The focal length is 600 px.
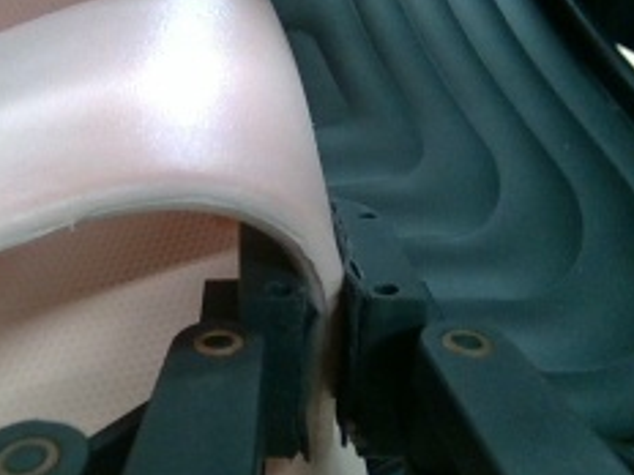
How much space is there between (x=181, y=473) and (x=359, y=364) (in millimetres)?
33

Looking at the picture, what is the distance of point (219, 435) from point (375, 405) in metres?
0.030

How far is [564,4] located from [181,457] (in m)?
0.230

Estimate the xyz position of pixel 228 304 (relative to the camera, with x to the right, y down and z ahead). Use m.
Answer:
(-0.013, 0.010, 0.084)

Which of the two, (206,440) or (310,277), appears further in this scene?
(310,277)

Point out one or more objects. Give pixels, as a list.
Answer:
- pink slipper (118, 121)

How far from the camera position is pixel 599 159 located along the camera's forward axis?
219 millimetres

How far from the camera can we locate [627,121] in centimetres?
22.2

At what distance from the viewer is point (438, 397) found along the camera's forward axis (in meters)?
0.066

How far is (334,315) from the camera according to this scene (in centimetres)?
8.5

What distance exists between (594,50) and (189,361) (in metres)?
0.212

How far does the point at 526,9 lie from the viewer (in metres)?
0.234

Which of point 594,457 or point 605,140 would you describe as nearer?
point 594,457

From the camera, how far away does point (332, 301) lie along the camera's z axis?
8.5 centimetres

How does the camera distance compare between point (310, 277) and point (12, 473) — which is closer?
point (12, 473)

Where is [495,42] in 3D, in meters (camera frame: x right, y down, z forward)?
(0.067, -0.074, 0.232)

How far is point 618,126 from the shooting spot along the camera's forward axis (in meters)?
0.222

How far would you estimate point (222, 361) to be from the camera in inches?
2.62
